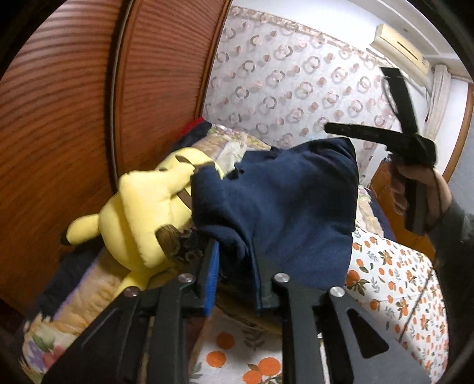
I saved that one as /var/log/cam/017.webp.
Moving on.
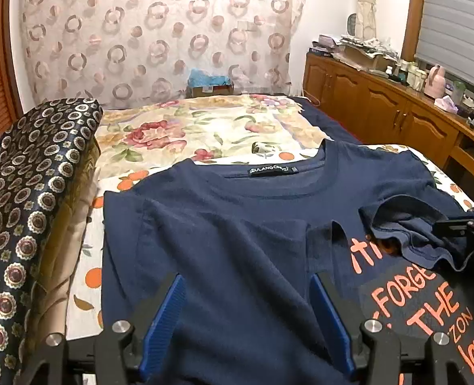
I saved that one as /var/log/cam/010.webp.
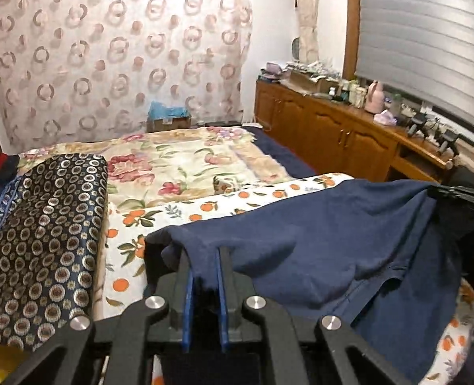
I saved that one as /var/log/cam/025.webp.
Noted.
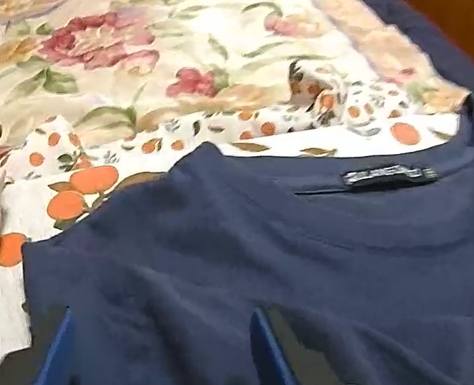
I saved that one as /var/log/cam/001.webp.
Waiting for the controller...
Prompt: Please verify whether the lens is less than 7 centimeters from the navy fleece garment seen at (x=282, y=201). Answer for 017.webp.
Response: no

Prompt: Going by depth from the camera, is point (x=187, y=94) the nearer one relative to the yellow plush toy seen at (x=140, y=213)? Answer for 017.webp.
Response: no

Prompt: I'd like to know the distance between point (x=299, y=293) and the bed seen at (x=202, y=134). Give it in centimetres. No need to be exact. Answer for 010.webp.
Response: 89 centimeters

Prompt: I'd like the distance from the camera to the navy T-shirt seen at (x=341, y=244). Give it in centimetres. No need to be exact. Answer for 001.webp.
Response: 19 centimeters

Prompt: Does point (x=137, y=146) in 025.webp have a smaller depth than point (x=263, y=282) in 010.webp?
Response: no

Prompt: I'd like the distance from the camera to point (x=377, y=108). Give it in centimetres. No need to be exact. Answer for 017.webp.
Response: 142 centimeters

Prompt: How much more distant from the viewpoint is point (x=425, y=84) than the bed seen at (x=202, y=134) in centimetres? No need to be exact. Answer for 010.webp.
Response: 19 centimeters

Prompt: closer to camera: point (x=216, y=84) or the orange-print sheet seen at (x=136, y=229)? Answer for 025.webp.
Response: the orange-print sheet seen at (x=136, y=229)

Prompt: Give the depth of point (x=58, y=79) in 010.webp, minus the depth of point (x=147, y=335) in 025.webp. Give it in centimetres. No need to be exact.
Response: 135 centimeters

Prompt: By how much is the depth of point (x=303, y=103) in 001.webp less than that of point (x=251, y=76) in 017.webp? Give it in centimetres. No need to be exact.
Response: 98 centimeters

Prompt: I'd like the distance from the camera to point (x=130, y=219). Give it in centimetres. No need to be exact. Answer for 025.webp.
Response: 36 centimeters

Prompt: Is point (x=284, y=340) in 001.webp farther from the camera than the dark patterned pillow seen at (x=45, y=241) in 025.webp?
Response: no

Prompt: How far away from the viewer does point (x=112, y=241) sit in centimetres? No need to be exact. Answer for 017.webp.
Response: 28 centimeters

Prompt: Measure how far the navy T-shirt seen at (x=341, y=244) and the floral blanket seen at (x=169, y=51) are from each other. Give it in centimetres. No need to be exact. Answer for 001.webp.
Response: 72 centimeters

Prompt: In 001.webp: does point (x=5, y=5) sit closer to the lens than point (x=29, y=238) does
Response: no

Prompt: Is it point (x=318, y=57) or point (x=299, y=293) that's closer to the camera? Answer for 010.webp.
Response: point (x=299, y=293)

